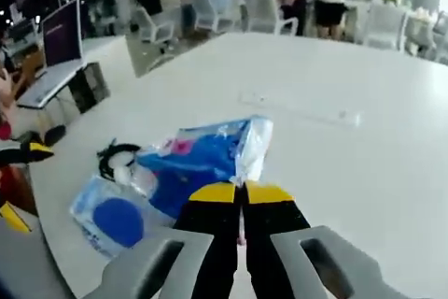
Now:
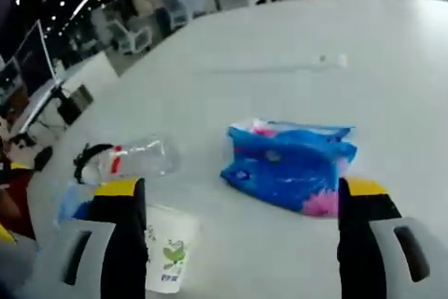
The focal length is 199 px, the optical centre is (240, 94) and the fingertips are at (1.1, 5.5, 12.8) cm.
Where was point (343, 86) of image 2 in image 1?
[351, 145]
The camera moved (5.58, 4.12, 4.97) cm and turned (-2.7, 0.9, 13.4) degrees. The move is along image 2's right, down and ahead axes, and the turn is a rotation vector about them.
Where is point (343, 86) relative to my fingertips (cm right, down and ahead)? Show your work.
In image 1: (351, 145)
Lens distortion: too large to triangulate
Estimated depth ≈ 27.2 cm
Right of the camera ≈ 15.8 cm
Down from the camera ≈ -1.2 cm
From the fingertips = (right, down, depth) - fingertips = (15.8, -1.2, 27.2) - (1.1, 5.5, 12.8) = (14.7, -6.7, 14.4) cm
Between the fingers? no
